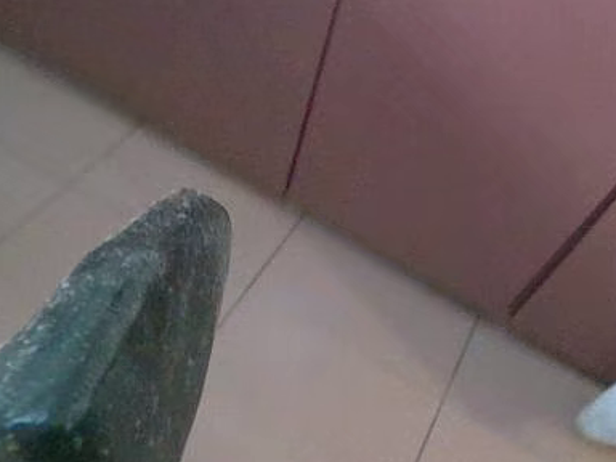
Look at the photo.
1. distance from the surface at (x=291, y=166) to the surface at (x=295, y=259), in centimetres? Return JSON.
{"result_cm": 13.6}
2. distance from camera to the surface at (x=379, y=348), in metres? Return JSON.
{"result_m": 0.873}
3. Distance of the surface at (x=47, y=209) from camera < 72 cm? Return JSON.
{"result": false}
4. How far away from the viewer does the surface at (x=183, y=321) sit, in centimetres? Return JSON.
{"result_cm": 8.1}
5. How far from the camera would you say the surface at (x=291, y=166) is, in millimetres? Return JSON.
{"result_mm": 883}
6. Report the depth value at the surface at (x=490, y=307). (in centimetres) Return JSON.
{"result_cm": 88.1}
